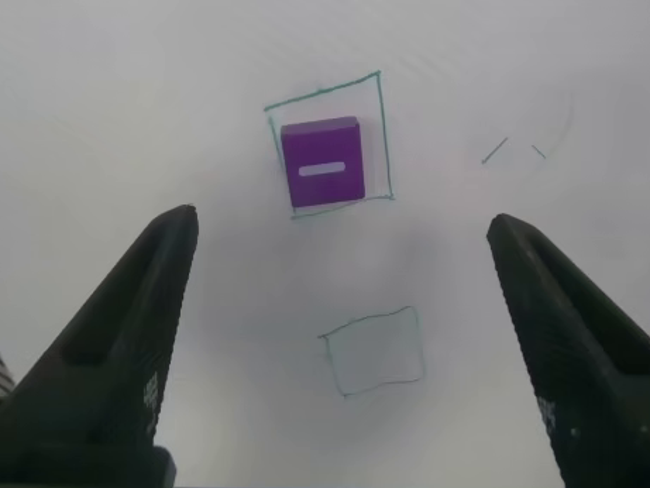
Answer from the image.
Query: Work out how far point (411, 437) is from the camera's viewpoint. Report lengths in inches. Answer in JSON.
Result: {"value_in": 10.7}
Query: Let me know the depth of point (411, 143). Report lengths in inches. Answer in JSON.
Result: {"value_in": 7.5}
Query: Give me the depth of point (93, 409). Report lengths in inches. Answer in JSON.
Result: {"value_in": 2.8}
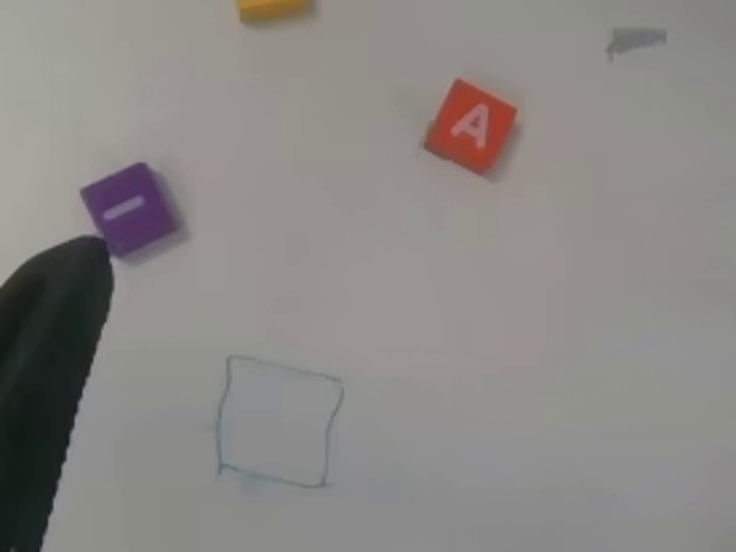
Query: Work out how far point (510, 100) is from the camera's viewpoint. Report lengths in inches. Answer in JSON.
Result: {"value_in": 15.4}
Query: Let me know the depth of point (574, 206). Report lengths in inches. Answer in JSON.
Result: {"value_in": 15.3}
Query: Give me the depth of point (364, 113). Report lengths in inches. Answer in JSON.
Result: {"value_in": 15.2}
